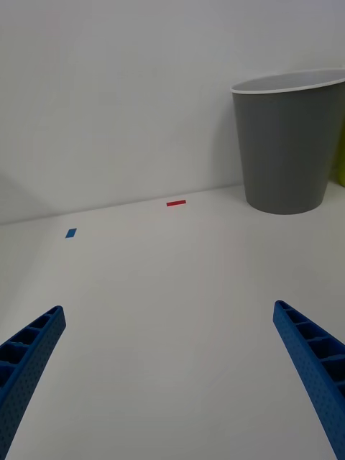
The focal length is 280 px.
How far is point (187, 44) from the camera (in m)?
0.534
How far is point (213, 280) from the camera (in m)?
0.419
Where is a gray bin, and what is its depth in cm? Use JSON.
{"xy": [291, 144], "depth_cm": 45.3}
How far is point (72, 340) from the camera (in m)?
0.362
